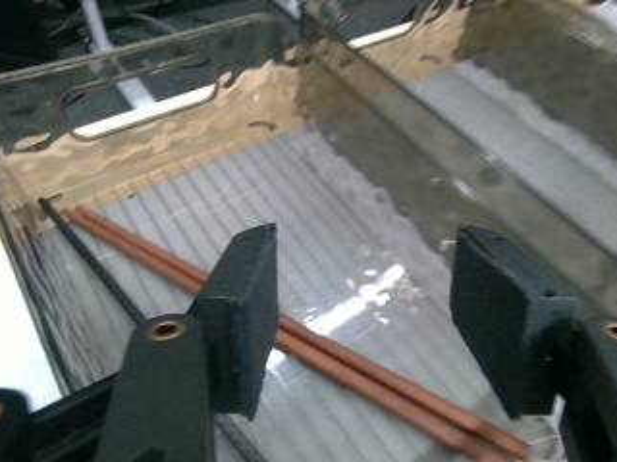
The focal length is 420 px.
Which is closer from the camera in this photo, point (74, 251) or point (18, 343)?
point (18, 343)

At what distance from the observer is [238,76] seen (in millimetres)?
254

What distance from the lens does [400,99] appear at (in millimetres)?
209

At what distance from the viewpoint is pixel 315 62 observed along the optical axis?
24.9 centimetres

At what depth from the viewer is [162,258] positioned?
217 mm

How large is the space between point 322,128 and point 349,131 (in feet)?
0.085

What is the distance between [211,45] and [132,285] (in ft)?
0.444

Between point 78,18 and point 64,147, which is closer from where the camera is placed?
point 64,147

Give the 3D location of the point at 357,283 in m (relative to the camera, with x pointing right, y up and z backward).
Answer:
(0.027, -0.029, -0.225)

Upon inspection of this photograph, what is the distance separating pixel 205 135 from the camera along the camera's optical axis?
26.9cm

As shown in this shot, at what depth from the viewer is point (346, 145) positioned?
260 millimetres

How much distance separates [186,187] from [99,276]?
70 mm

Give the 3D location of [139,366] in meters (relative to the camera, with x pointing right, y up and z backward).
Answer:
(-0.024, -0.019, -0.060)

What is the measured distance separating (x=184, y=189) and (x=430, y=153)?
14.4 cm

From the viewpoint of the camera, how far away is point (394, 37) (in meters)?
0.322

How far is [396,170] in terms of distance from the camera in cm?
22.9

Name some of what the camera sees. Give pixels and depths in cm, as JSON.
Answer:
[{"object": "reddish-brown chopsticks", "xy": [307, 339], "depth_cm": 19.6}, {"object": "thin black stick", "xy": [89, 258], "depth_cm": 21.9}]
